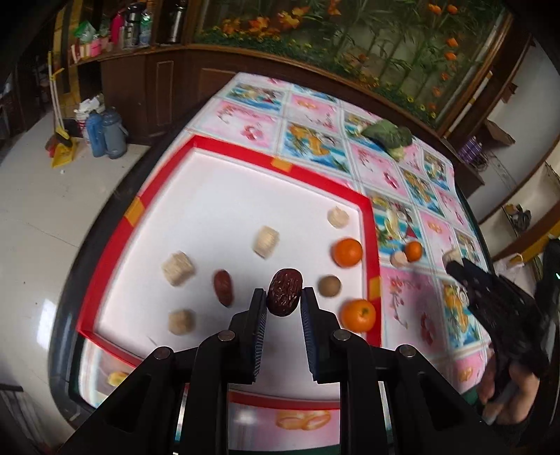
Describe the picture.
A black gripper holds a dark reddish-brown oval item above a white tray with a red border, which has several small food items on it and sits on a table with a colourful patterned cover.

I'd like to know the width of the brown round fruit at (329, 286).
Roughly 2.4 cm.

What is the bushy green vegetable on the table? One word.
Broccoli

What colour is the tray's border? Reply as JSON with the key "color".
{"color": "red"}

